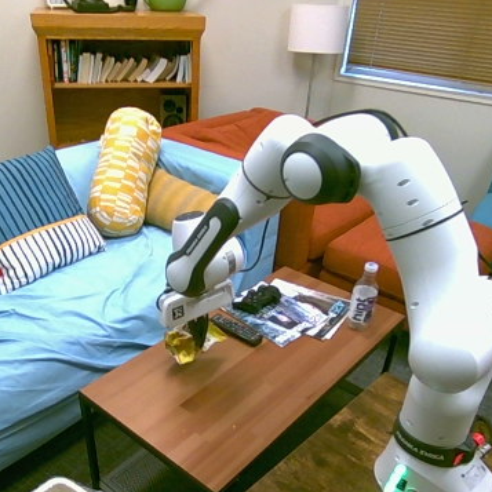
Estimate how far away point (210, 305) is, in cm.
130.1
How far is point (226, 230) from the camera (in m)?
0.974
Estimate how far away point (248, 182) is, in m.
0.936
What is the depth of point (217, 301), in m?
1.308
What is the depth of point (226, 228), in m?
0.972
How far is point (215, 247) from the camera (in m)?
1.004
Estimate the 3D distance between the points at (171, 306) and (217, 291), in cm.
12.8
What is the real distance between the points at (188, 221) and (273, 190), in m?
0.265
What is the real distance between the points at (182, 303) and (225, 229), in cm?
31.6
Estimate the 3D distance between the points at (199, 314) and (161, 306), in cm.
10.4
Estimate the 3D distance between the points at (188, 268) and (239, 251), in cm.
13.3
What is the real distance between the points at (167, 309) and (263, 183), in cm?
40.8
